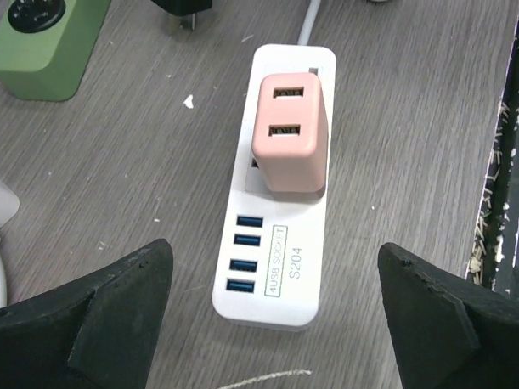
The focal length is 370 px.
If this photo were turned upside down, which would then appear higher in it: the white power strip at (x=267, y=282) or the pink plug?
The white power strip.
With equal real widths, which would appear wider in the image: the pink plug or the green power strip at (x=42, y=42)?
The pink plug.
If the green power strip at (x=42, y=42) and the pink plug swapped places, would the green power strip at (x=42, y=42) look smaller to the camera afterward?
No.
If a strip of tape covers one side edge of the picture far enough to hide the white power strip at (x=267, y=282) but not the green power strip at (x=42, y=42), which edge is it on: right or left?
Right.
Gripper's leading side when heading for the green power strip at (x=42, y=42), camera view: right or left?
Left.
